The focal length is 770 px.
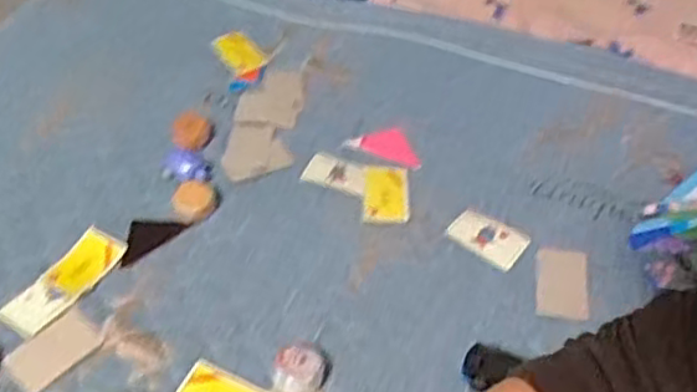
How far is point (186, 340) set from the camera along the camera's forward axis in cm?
55.1

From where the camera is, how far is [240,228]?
2.032 feet

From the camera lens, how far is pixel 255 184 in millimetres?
653

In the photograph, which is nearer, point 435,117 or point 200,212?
point 200,212

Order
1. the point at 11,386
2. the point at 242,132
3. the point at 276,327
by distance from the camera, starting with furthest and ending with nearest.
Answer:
the point at 242,132 → the point at 276,327 → the point at 11,386

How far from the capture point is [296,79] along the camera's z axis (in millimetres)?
765

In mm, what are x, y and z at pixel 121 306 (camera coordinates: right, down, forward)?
(-168, 81, 568)

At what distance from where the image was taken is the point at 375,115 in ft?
2.38

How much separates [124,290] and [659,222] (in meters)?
0.42

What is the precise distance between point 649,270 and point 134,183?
421 mm

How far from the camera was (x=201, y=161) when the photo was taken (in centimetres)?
65.1

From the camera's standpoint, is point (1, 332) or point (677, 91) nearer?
point (1, 332)

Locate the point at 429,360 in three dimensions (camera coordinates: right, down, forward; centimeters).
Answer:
(5.7, 11.5, 55.6)

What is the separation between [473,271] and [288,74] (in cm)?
29.1

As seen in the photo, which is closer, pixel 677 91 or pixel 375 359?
pixel 375 359

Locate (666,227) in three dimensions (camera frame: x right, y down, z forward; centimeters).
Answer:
(25.3, 2.4, 62.5)

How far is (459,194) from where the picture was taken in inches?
25.86

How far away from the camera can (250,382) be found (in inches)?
20.85

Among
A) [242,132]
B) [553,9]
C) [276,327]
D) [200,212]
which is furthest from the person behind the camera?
[553,9]

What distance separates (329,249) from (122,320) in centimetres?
16.6

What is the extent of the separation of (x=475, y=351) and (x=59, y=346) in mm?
289

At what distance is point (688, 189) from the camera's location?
650 mm

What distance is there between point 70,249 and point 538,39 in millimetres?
478
